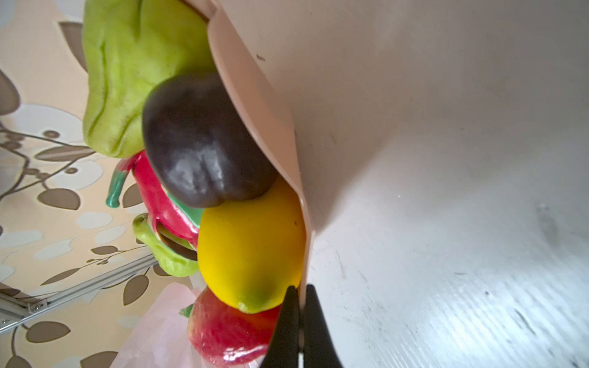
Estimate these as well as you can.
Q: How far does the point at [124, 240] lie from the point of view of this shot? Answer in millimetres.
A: 664 mm
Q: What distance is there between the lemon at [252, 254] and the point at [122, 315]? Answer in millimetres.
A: 959 mm
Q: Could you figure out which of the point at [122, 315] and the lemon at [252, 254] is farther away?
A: The point at [122, 315]
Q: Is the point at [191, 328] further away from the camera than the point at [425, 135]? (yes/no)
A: Yes
